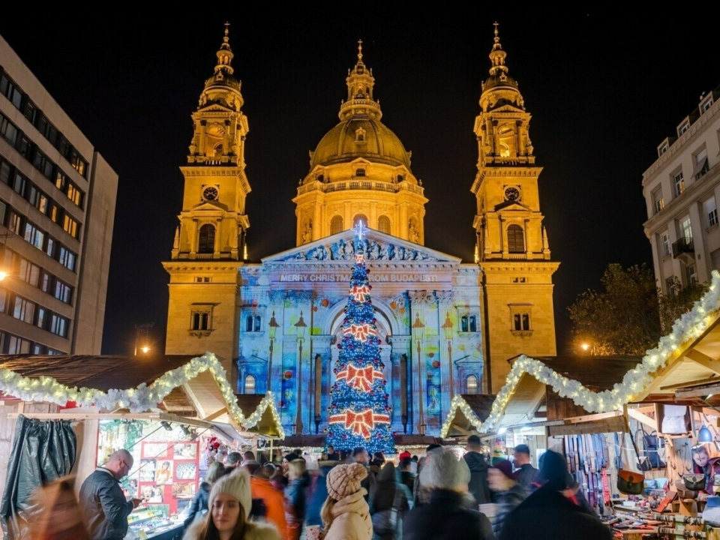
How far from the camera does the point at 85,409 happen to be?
9.70 m

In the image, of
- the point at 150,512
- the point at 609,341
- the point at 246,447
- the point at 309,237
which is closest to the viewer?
the point at 150,512

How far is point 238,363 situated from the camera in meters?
47.2

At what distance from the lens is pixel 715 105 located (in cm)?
3225

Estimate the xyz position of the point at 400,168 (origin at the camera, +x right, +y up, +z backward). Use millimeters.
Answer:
(3672, 9299, -63688)

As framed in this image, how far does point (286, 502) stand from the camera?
30.1ft

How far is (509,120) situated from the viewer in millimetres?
52312

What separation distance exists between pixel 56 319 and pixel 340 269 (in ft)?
61.5

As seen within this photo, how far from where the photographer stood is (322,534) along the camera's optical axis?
6.19 meters

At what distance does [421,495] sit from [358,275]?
72.4 ft

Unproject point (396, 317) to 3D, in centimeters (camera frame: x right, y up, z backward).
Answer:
(253, -331, -4841)

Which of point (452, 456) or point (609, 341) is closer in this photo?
point (452, 456)

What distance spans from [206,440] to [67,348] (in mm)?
36443

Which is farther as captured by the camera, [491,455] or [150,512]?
[491,455]

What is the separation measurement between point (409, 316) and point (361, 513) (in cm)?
4300

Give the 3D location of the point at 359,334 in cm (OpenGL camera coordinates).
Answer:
(-1, -243, -2642)

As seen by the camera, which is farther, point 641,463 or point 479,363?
point 479,363

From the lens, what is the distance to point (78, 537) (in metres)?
5.42

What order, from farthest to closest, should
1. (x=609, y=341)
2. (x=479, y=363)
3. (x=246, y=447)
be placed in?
(x=479, y=363) → (x=609, y=341) → (x=246, y=447)

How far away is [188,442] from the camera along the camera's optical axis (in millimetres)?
12180

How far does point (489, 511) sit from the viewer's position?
886 centimetres

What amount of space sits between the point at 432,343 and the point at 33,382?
39.8m

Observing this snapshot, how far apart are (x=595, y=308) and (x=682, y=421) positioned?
27.2 meters
